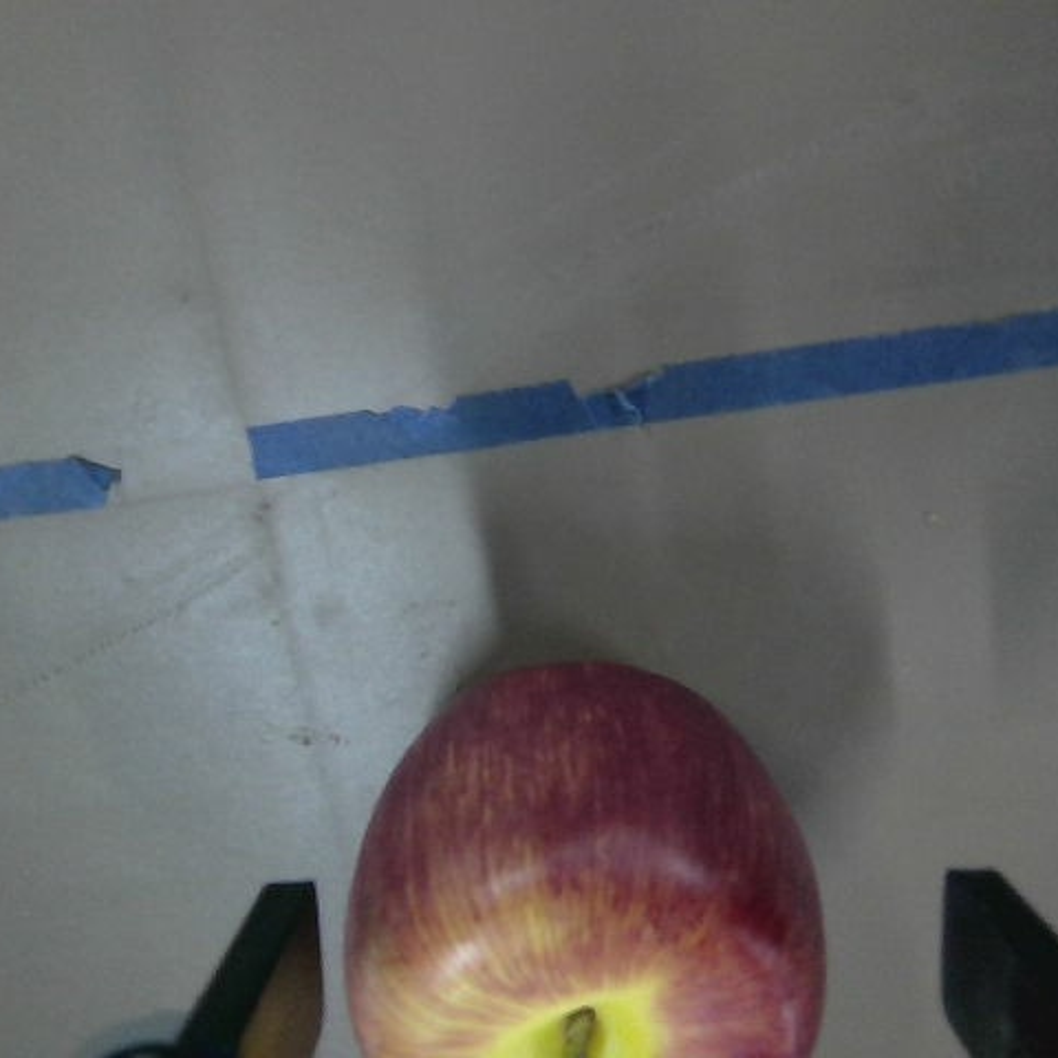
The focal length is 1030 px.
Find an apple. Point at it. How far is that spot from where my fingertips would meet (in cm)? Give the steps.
Where the fingertips would meet: at (624, 898), depth: about 16.0 cm
Apple: at (585, 871), depth: about 13.9 cm
Ahead = object depth - fingertip depth = 13.9 - 16.0 = -2.1 cm
Right of the fingertips: about -0.7 cm
Down from the fingertips: about -1.1 cm
Total distance = sqrt(ahead^2 + right^2 + down^2) = sqrt((-2.1)^2 + (-0.7)^2 + (-1.1)^2) = 2.5 cm
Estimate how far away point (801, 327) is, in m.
0.17
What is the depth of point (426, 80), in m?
0.16
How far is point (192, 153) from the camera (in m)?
0.17
